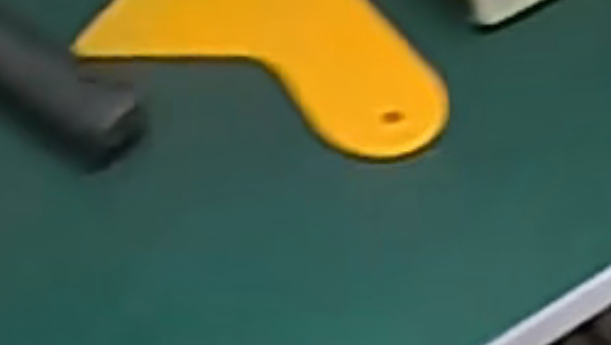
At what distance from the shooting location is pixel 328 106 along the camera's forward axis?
43.9 cm

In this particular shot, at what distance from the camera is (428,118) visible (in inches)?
17.41

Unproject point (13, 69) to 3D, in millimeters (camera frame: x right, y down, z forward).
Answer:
(-80, -28, 433)

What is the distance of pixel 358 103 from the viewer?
1.445ft

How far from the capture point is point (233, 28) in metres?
0.453

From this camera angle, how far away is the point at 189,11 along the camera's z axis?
0.455m

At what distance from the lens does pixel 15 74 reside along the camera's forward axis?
43.3 cm

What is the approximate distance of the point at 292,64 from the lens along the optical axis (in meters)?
0.447

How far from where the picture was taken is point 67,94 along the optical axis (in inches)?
16.99

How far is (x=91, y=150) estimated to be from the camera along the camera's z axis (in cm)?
42.4

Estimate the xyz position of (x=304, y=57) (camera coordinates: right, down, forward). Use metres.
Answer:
(0.000, -0.033, 0.448)

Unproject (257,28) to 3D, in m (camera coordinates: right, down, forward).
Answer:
(-0.014, -0.041, 0.454)
